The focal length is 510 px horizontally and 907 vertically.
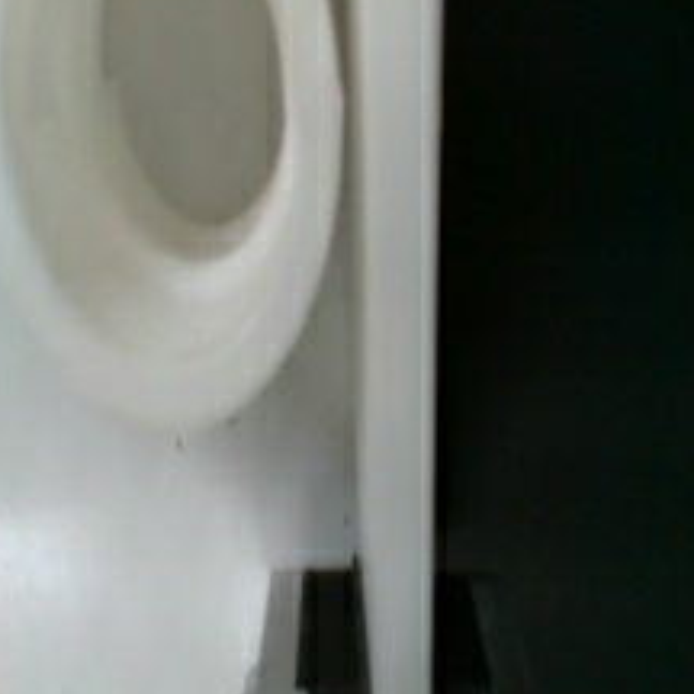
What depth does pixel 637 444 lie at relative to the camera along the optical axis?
0.310 feet

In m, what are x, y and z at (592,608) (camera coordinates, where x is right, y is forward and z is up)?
(0.049, 0.101, -0.029)

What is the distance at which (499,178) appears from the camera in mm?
83

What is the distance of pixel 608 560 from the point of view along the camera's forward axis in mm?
99

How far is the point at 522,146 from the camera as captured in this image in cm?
8.2

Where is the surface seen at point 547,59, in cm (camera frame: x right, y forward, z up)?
(3.1, 8.0, 2.5)

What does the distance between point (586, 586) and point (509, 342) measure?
0.035 meters

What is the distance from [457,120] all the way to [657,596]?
0.227 ft

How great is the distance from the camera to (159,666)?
8.0 centimetres

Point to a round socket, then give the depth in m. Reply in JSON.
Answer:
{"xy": [162, 146], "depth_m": 0.066}

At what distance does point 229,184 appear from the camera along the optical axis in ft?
0.220

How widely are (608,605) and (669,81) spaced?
57mm

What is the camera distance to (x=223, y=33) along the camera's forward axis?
0.064 m

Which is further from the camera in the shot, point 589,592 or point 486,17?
point 589,592

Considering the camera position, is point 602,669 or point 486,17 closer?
point 486,17

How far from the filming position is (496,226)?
0.084m

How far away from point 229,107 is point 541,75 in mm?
48
